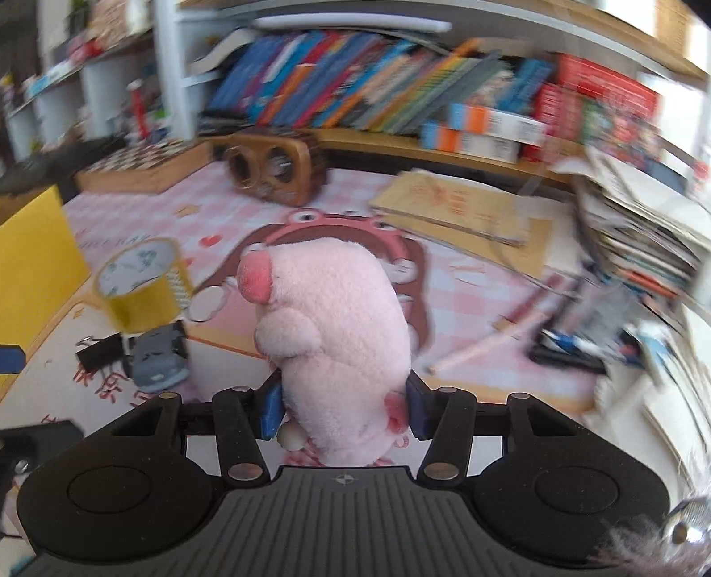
The pink plush pig at x=337, y=330 sits 10.9 cm from the camera.
The distance between the lens and the spot at x=101, y=130 is 66.3 cm.
From the spot at x=346, y=454 to the pink plush pig at x=337, y=330 it is 4.4 cm.
The picture puts the spot at x=362, y=147 at a depth of 50.3 cm.
Ranking the spot at x=363, y=292 and the spot at x=182, y=411 by depth, the farther comes out as the spot at x=363, y=292.
